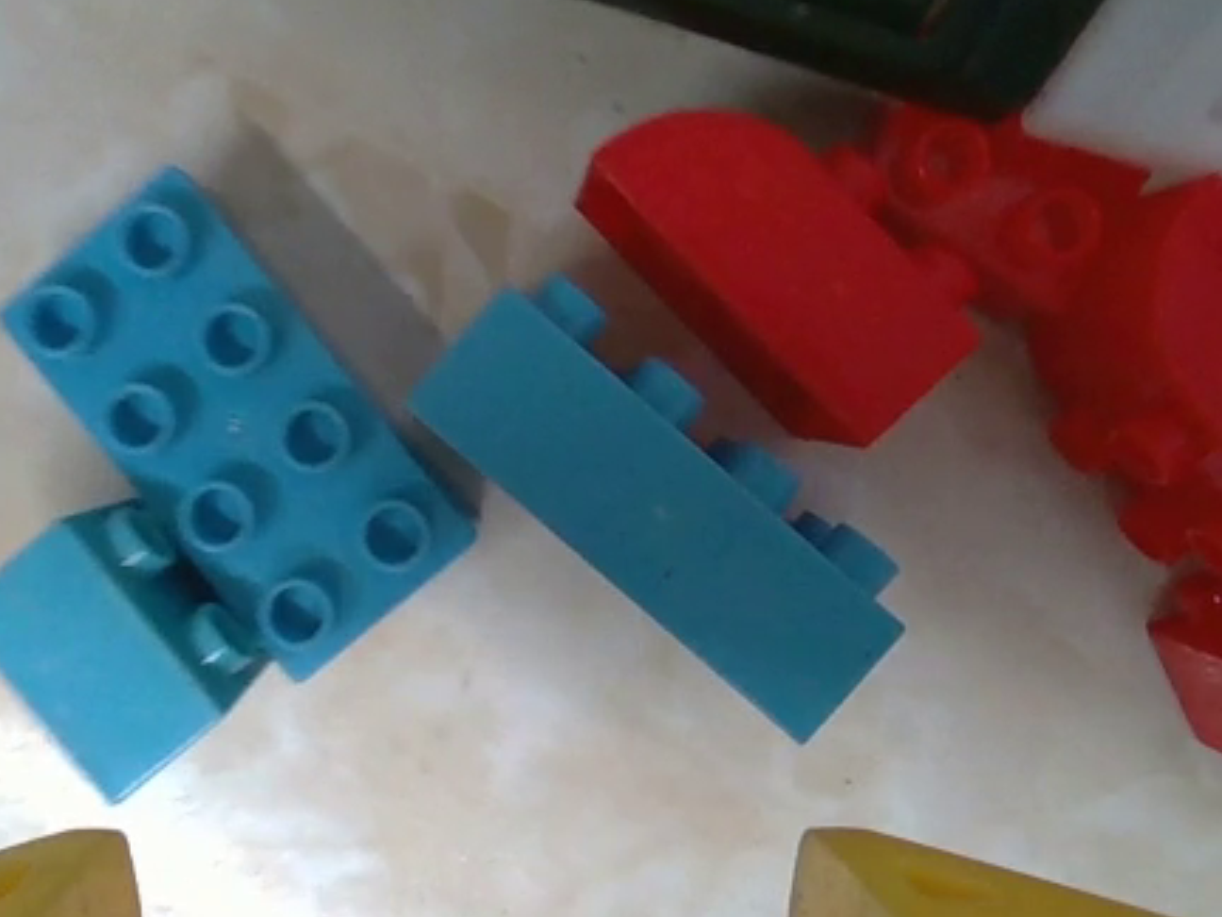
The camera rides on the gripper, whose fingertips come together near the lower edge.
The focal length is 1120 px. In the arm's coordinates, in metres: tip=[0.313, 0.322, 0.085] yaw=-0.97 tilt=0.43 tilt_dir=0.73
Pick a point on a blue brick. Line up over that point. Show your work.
Blue brick: at (97, 624)
Going straight down, the gripper lands at: (492, 690)
Error right in the picture ≈ -0.047 m
Error up in the picture ≈ 0.015 m
Picture right, in the arm's axes = (cos(yaw), sin(yaw)) = (cos(-0.97), sin(-0.97)) = (0.565, -0.825)
Picture up, in the arm's axes = (-sin(yaw), cos(yaw)) = (0.825, 0.565)
Move = error right * picture right + error up * picture up = -0.047 * (0.565, -0.825) + 0.015 * (0.825, 0.565) = (-0.014, 0.047) m
Goal = tip + move = (0.313, 0.322) + (-0.014, 0.047) = (0.299, 0.369) m
Distance to move = sqrt((-0.014)^2 + 0.047^2) = 0.049 m
Lined up already (within 0.02 m)? 0.049 >= 0.02, so no
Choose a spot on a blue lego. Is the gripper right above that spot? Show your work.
Blue lego: at (770, 592)
Going straight down, the gripper lands at: (492, 690)
Error right in the picture ≈ 0.034 m
Error up in the picture ≈ 0.018 m
Picture right, in the arm's axes = (cos(yaw), sin(yaw)) = (cos(-0.97), sin(-0.97)) = (0.565, -0.825)
Picture up, in the arm's axes = (-sin(yaw), cos(yaw)) = (0.825, 0.565)
Move = error right * picture right + error up * picture up = 0.034 * (0.565, -0.825) + 0.018 * (0.825, 0.565) = (0.034, -0.018) m
Goal = tip + move = (0.313, 0.322) + (0.034, -0.018) = (0.347, 0.304) m
Distance to move = sqrt(0.034^2 + (-0.018)^2) = 0.038 m
Lined up (within 0.02 m)? 0.038 >= 0.02, so no
